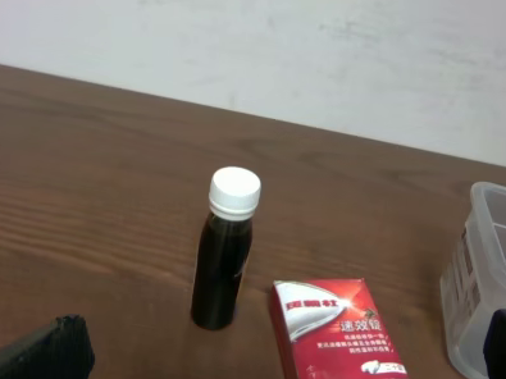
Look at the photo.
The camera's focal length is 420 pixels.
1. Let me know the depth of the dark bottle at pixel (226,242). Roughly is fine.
Roughly 25cm
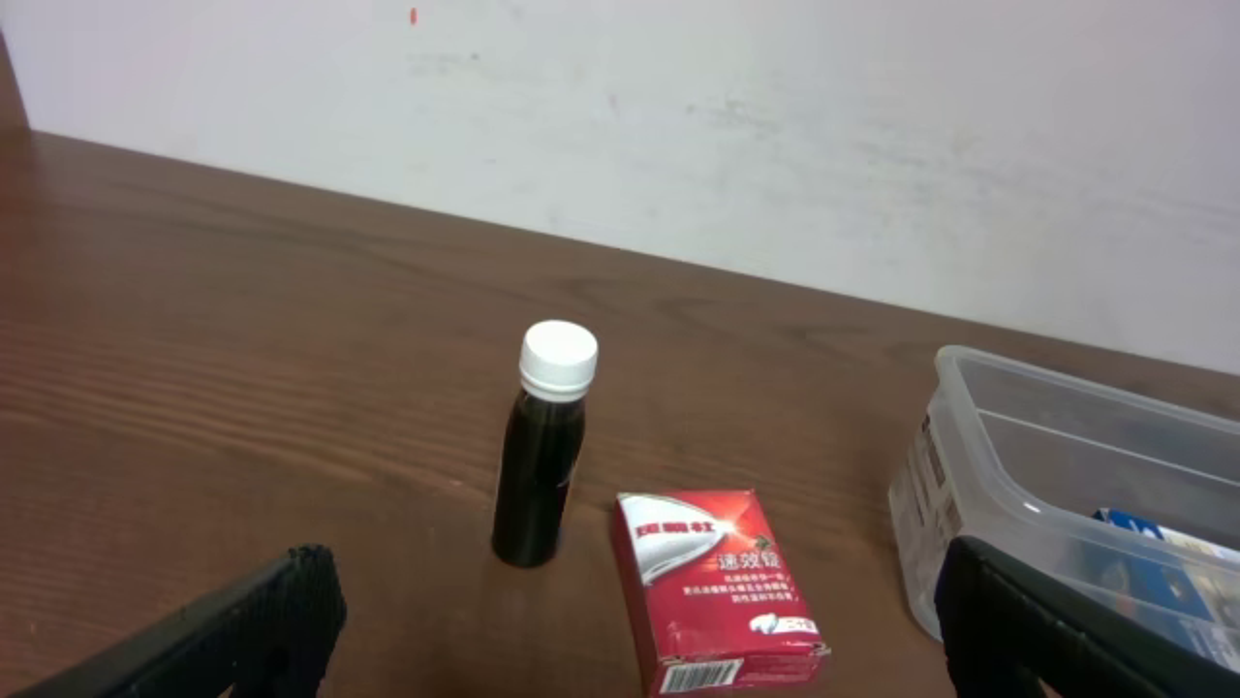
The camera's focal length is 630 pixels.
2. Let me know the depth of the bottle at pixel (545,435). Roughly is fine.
Roughly 25cm
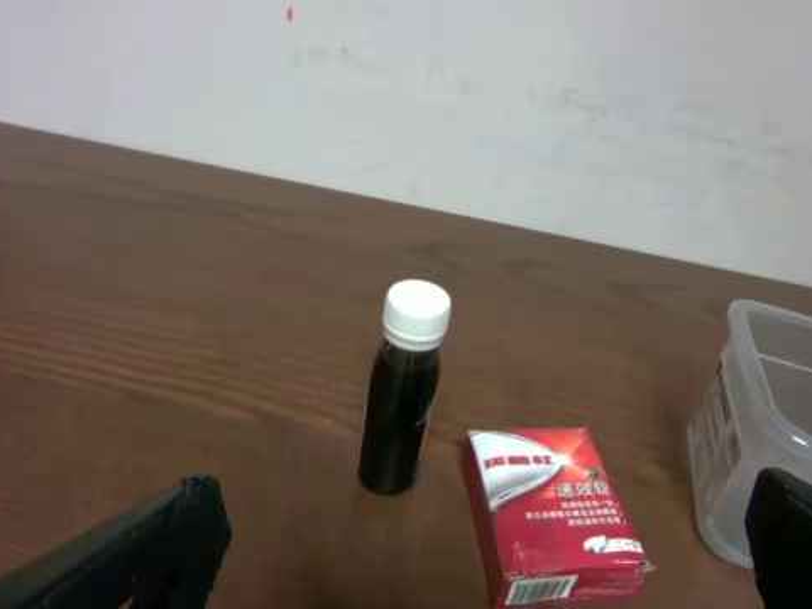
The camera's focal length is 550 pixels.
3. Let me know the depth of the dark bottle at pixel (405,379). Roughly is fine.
Roughly 25cm
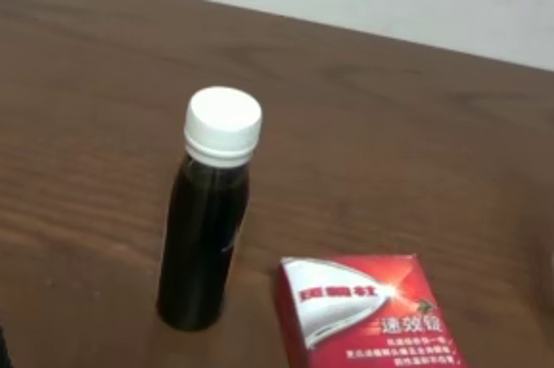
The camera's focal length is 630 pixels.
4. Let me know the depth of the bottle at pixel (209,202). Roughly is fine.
Roughly 25cm
